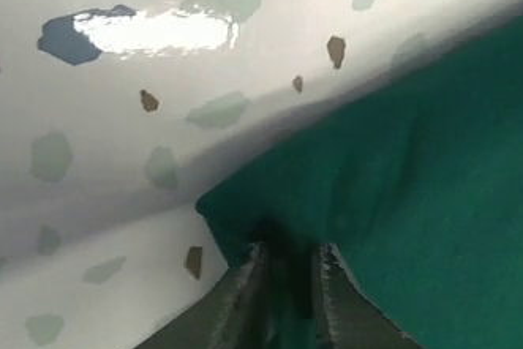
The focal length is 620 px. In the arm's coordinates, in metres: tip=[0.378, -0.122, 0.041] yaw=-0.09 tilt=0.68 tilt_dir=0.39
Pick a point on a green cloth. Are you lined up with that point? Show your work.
Green cloth: pixel (522, 198)
Where the gripper would land, going straight down: (284, 241)
Gap right in the picture ≈ 0.076 m
Gap up in the picture ≈ -0.010 m (measured in the arm's xy plane; from this camera angle, the point appears above the landing spot)
Picture right, in the arm's axes = (cos(yaw), sin(yaw)) = (cos(-0.09), sin(-0.09)) = (0.996, -0.090)
Picture up, in the arm's axes = (-sin(yaw), cos(yaw)) = (0.090, 0.996)
Move = gap right · picture right + gap up · picture up = 0.076 · (0.996, -0.090) + (-0.010) · (0.090, 0.996) = (0.075, -0.017) m
Target = tip + move = (0.378, -0.122) + (0.075, -0.017) = (0.453, -0.139) m
Distance to move = √(0.075² + (-0.017)²) = 0.077 m
Lined up (within 0.02 m)? 0.077 ≥ 0.02, so no
